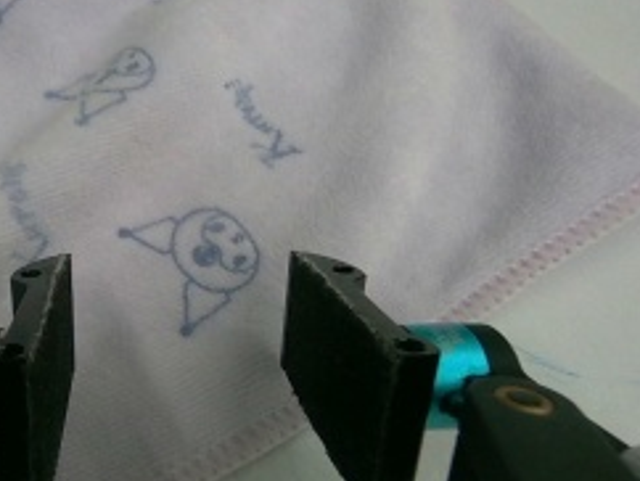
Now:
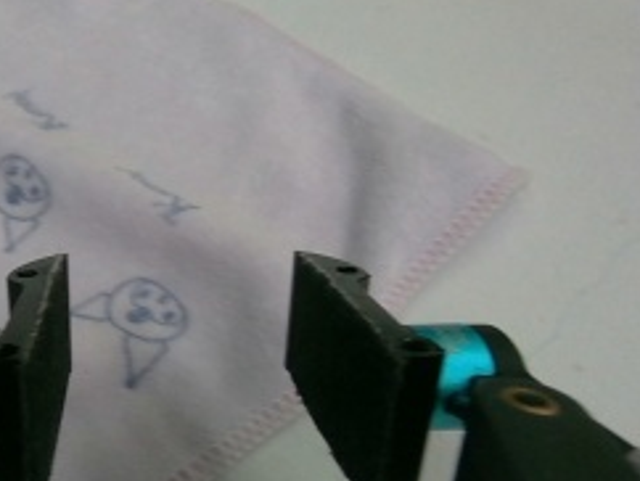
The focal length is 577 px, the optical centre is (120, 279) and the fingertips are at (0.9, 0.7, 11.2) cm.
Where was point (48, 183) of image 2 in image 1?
[152, 97]
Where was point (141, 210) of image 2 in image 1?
[240, 146]
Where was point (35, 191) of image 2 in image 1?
[136, 102]
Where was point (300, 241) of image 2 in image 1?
[411, 202]
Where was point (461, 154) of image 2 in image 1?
[632, 127]
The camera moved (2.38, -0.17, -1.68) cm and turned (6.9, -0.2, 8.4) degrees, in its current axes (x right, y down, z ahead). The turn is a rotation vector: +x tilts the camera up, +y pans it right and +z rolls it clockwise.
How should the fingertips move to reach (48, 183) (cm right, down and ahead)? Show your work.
In image 1: (152, 97)
Lens distortion: small
Without the rotation = (152, 97) rotated by (-6.9, 0.2, -8.4) degrees = (132, 168)
Parallax in x = 132 - 48 = 84 px
Pixels from centre = 132 - 120 = 12 px
Depth = (focal length · move right - pixels from centre · move ahead) / parallax = (577 · 2.38 - 12 · (-1.68)) / 84 = (1373.26 - (-20.16)) / 84 = 1393.42 / 84 = 16.6 cm
Right of the camera = (x - centre x) · depth / focal length = (48 - 120) · 16.6 / 577 = -2.1 cm
Down from the camera = (y - centre y) · depth / focal length = (183 - 279) · 16.6 / 577 = -2.8 cm
From the fingertips = (right, down, depth) - fingertips = (-2.1, -2.8, 16.6) - (0.9, 0.7, 11.2) = (-3.0, -3.5, 5.4) cm
Between the fingers? no
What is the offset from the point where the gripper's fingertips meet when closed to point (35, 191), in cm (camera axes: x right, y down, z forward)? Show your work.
In image 1: (136, 102)
Lens distortion: small
Without the rotation = (136, 102) rotated by (-6.9, 0.2, -8.4) degrees = (117, 175)
Parallax in x = 117 - 35 = 82 px
Pixels from centre = 117 - 120 = -3 px
Depth = (focal length · move right - pixels from centre · move ahead) / parallax = (577 · 2.38 - (-3) · (-1.68)) / 82 = (1373.26 - 5.04) / 82 = 1368.22 / 82 = 16.7 cm
Right of the camera = (x - centre x) · depth / focal length = (35 - 120) · 16.7 / 577 = -2.5 cm
Down from the camera = (y - centre y) · depth / focal length = (191 - 279) · 16.7 / 577 = -2.5 cm
From the fingertips = (right, down, depth) - fingertips = (-2.5, -2.5, 16.7) - (0.9, 0.7, 11.2) = (-3.4, -3.2, 5.5) cm
Between the fingers? no
